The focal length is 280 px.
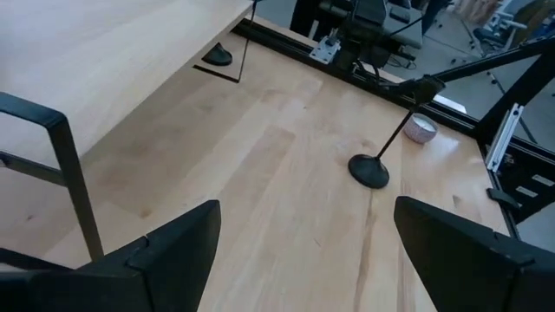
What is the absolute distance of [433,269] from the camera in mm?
85

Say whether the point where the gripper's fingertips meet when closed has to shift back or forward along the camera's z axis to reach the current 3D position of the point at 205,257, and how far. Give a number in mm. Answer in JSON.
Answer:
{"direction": "back", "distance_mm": 19}

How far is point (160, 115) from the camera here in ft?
1.357

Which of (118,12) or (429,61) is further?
(429,61)

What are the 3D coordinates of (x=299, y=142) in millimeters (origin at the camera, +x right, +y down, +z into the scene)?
(32, -26, 460)

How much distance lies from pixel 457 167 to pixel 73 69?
60.5cm

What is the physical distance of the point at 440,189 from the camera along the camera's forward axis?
0.473 meters

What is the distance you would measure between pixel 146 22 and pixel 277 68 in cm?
36.5

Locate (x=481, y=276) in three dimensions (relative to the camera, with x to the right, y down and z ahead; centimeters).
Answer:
(4.8, 2.8, 6.7)

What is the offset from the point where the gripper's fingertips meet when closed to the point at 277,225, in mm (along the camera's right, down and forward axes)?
(-13, 61, 225)

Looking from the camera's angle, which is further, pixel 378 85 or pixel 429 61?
pixel 429 61

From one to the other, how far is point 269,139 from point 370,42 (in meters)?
0.386

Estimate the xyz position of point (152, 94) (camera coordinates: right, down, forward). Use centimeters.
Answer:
(-9.7, -4.9, 21.3)

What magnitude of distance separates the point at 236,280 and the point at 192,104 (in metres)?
0.291

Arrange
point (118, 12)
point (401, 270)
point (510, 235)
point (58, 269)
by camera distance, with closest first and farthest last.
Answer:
point (58, 269) → point (118, 12) → point (401, 270) → point (510, 235)

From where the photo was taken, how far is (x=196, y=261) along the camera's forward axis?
0.275 ft

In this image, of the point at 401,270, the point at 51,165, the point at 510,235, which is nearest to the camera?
the point at 51,165

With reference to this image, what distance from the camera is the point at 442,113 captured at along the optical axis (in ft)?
2.174

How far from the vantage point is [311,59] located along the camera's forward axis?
2.214ft

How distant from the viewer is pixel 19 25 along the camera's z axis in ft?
0.743

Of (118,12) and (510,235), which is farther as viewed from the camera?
(510,235)

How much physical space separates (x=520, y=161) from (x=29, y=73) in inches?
33.86

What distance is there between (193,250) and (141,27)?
0.280 meters

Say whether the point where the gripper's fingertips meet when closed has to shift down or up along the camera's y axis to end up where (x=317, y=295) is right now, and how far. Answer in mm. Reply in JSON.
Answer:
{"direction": "down", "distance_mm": 122}

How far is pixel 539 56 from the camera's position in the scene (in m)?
0.538

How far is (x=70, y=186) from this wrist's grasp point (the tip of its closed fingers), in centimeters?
13.0

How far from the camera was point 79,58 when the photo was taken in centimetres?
21.7
